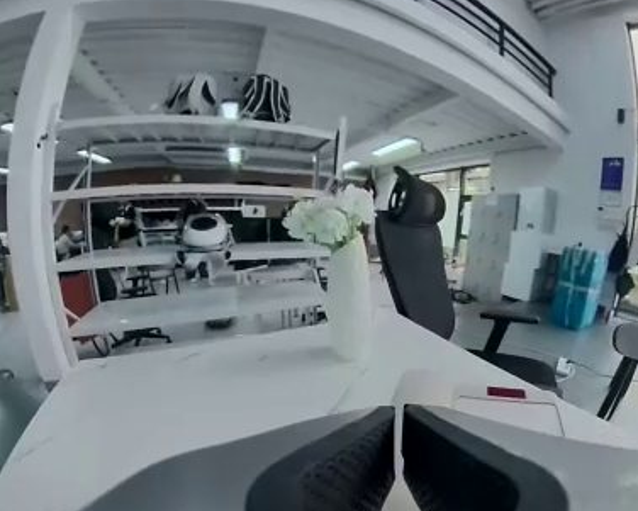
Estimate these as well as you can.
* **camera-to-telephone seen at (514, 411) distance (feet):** 0.5
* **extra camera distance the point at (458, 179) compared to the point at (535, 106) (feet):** 8.2
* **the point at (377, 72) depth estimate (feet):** 8.0
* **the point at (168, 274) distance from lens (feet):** 12.9
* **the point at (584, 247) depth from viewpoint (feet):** 7.2
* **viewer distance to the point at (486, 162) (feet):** 12.8
